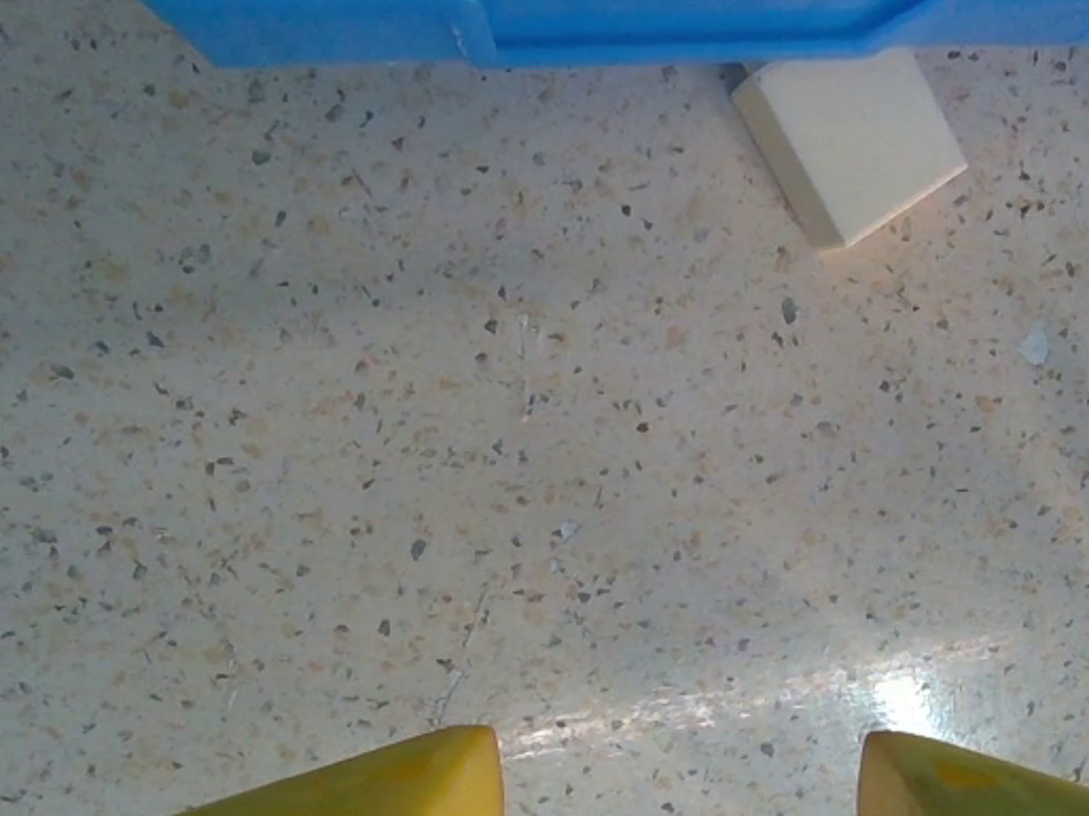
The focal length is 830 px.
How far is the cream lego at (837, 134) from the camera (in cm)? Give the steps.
Actual size ≈ 3.5 cm
Edges: (772, 171), (929, 84)
Size in pixels = √((929 − 772)² + (171 − 84)²) = 179 px
Depth = focal length × actual size ÷ size in pixels = 830 × 3.5 ÷ 179 = 16.2 cm
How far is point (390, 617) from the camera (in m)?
0.176
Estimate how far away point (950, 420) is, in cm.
19.6
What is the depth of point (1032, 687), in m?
0.215
